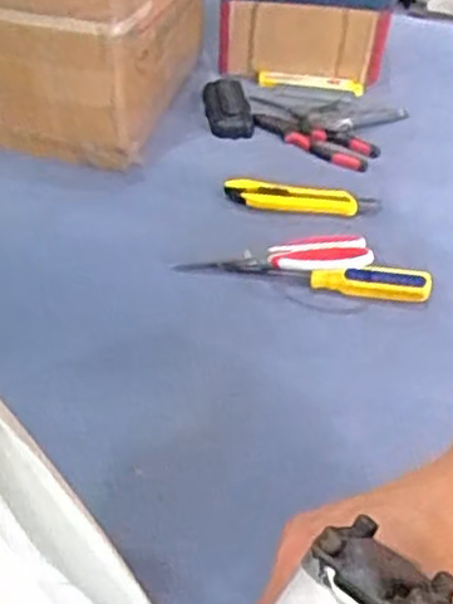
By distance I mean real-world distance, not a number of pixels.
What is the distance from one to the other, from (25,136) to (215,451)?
469mm

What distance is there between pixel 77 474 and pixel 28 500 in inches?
8.86

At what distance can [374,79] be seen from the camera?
1115mm

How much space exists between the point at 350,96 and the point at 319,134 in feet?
0.366

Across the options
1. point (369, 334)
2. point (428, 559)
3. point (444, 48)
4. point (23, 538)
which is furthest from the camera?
point (444, 48)

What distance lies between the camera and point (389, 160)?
3.254ft

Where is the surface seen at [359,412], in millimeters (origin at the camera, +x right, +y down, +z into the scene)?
(114, 95, 696)

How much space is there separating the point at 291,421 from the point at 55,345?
0.212 metres

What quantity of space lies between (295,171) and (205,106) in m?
0.168

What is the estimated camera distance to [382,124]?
40.96 inches

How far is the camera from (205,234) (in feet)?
2.830

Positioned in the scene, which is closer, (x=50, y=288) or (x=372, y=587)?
(x=372, y=587)

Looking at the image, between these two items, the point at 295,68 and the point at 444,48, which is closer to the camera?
the point at 295,68

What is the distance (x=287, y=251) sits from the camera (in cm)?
79.6

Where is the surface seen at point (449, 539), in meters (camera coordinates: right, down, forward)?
(0.079, 0.083, 0.281)

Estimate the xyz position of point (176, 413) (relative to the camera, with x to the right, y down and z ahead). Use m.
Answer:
(-0.042, 0.092, 0.672)

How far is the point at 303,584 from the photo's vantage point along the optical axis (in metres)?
0.235

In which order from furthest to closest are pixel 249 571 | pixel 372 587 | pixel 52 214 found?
pixel 52 214 > pixel 249 571 > pixel 372 587

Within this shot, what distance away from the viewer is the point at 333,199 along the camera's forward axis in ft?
2.948

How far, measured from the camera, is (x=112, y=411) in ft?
2.164

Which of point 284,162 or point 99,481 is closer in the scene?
point 99,481

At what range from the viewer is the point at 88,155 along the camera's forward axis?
930mm

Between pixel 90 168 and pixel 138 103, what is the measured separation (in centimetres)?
8.8
